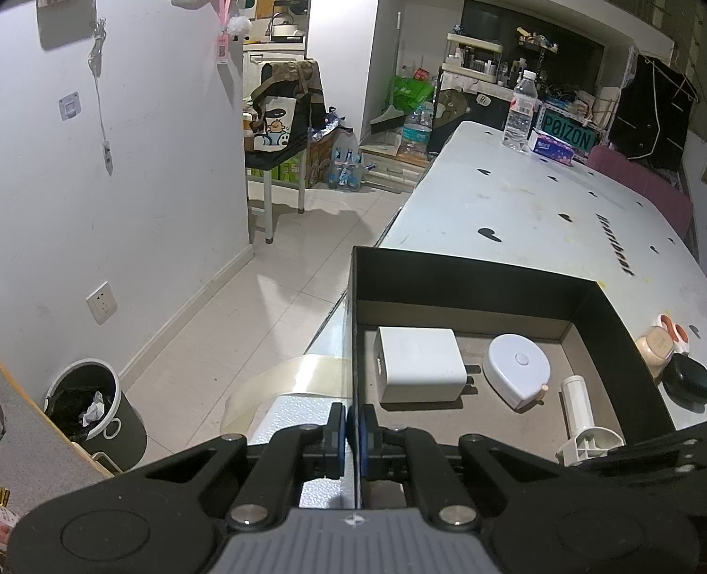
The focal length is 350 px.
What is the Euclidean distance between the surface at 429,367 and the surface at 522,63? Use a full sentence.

The distance of the surface at 429,367 from the surface at 522,63 is about 216.8 cm.

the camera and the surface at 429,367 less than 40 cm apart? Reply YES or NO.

YES

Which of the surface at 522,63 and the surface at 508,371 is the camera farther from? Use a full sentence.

In this photo, of the surface at 522,63 and the surface at 508,371, the more distant one is the surface at 522,63.

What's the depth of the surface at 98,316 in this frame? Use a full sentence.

Looking through the camera, the surface at 98,316 is about 78.6 cm away.

